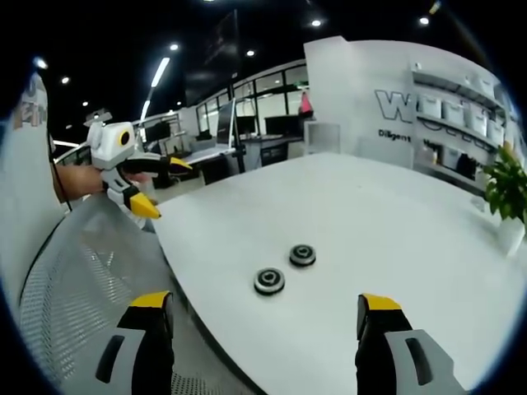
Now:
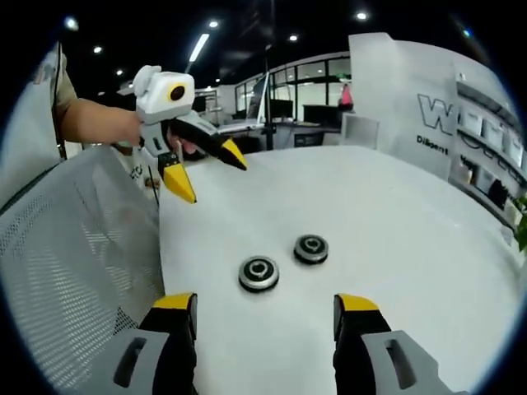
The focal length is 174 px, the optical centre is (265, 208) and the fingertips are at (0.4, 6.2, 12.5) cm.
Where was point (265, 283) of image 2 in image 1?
[276, 286]
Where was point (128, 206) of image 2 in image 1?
[136, 243]
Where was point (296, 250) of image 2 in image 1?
[291, 258]
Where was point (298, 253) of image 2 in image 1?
[293, 260]
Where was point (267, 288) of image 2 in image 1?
[278, 290]
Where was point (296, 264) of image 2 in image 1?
[294, 268]
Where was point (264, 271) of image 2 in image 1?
[274, 278]
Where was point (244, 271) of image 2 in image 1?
[258, 280]
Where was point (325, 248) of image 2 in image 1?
[313, 253]
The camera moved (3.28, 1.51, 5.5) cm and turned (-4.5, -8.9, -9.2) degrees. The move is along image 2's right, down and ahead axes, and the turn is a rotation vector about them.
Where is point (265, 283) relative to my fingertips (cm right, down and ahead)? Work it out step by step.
Same point in image 1: (276, 286)
Lens distortion: small
With the camera's turn undone = (276, 286) rotated by (4.5, 8.9, 9.2) degrees = (291, 274)
Shift in x = 291 − 265 = 26 px
Pixels from centre = 291 − 265 = 26 px
Depth = (focal length × move right − pixels from centre × move ahead) / shift = (174 × 3.28 − 26 × 5.5) / 26 = (570.72 − 143) / 26 = 427.72 / 26 = 16.5 cm
Right of the camera ≈ 0.0 cm
Down from the camera ≈ 7.6 cm
Offset = (right, down, depth) − fingertips = (0.0, 7.6, 16.5) − (0.4, 6.2, 12.5) = (-0.4, 1.4, 4.0) cm
Is that point where the fingertips would close? no
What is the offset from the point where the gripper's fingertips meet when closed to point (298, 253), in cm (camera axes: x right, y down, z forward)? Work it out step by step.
Same point in image 1: (293, 260)
Lens distortion: small
With the camera's turn undone = (293, 260) rotated by (4.5, 8.9, 9.2) degrees = (313, 253)
Shift in x = 313 − 298 = 15 px
Pixels from centre = 313 − 265 = 48 px
Depth = (focal length × move right − pixels from centre × move ahead) / shift = (174 × 3.28 − 48 × 5.5) / 15 = (570.72 − 264) / 15 = 306.72 / 15 = 20.4 cm
Right of the camera = (x − centre x) × depth / focal length = (298 − 265) × 20.4 / 174 = 3.9 cm
Down from the camera = (y − centre y) × depth / focal length = (253 − 208) × 20.4 / 174 = 5.3 cm
Offset = (right, down, depth) − fingertips = (3.9, 5.3, 20.4) − (0.4, 6.2, 12.5) = (3.5, -0.9, 7.9) cm
Is that point where the fingertips would close? no
